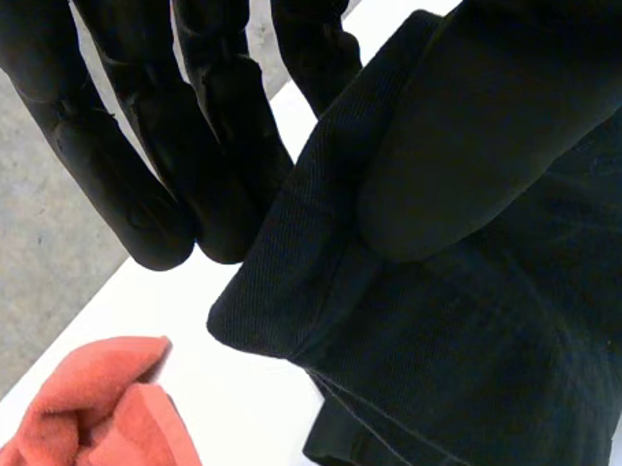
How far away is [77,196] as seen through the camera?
66.2 centimetres

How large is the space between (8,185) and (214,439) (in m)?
0.442

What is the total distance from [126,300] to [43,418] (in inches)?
8.90

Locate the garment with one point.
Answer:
(493, 347)

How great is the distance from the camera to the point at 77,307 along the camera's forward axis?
0.686m

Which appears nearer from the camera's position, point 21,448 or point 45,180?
point 21,448

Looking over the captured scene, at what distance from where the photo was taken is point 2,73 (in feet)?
1.965

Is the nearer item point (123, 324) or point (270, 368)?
point (270, 368)

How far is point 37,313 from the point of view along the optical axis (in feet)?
2.172

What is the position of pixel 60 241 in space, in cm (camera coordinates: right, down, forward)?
(-31.4, 1.1, 66.1)

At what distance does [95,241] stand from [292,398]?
1.436ft

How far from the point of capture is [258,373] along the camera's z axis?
38.2cm

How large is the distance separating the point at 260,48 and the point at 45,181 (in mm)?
338

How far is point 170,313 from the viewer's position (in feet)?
1.689

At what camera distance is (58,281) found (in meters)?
0.668

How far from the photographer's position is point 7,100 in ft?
1.992

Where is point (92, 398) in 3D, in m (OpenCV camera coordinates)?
(-0.172, 0.130, 0.407)
